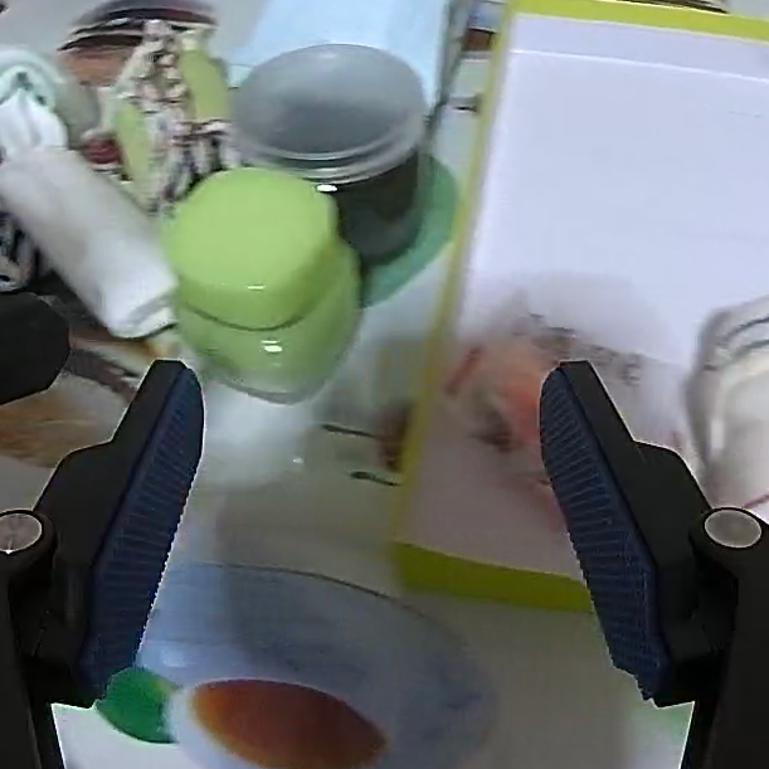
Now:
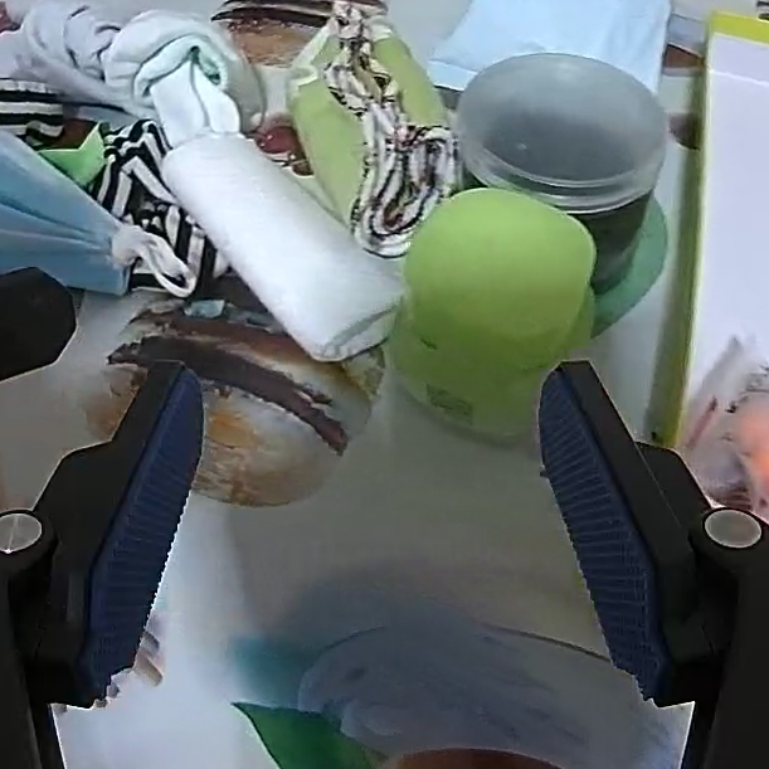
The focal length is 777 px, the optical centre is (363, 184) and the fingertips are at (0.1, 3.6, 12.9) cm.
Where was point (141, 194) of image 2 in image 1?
out of view
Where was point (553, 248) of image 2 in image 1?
[289, 215]
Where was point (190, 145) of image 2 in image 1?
[18, 161]
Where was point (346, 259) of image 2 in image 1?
[148, 248]
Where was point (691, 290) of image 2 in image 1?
[469, 251]
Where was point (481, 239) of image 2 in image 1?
[222, 213]
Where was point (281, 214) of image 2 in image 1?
[94, 214]
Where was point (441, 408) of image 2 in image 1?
[218, 370]
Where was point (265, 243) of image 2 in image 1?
[79, 241]
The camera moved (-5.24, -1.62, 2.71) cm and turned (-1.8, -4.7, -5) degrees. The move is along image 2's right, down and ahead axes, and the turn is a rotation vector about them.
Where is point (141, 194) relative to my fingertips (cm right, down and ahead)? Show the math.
Match in image 1: out of view, so can't triangulate
Depth: about 28.3 cm
Right of the camera: about -8.3 cm
Down from the camera: about 0.4 cm
From the fingertips = (right, down, depth) - fingertips = (-8.3, 0.4, 28.3) - (0.1, 3.6, 12.9) = (-8.4, -3.2, 15.4) cm
Between the fingers? no
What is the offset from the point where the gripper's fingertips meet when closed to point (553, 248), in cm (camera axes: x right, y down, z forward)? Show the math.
Match in image 1: (289, 215)
Lens distortion: small
Without the rotation = (289, 215) rotated by (1.8, 4.7, 5) degrees = (352, 187)
Parallax in x = 352 - 553 = -201 px
Pixels from centre = 352 - 363 = -11 px
Depth = (focal length * move right - pixels from centre * move ahead) / parallax = (777 * (-5.24) - (-11) * 2.71) / (-201) = (-4071.48 - (-29.81)) / (-201) = -4041.67 / (-201) = 20.1 cm
Right of the camera = (x - centre x) * depth / focal length = (553 - 363) * 20.1 / 777 = 4.9 cm
Down from the camera = (y - centre y) * depth / focal length = (248 - 184) * 20.1 / 777 = 1.7 cm
From the fingertips = (right, down, depth) - fingertips = (4.9, 1.7, 20.1) - (0.1, 3.6, 12.9) = (4.8, -1.9, 7.2) cm
Between the fingers? no
